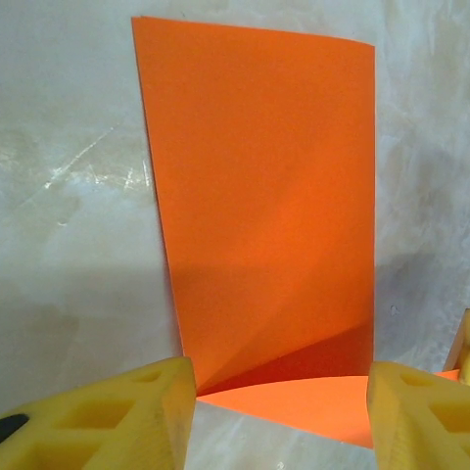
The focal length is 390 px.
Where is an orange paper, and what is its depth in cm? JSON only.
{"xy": [259, 117], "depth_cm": 11.1}
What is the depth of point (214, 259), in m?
0.110
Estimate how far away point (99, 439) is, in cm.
5.9
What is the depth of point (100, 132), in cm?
7.9
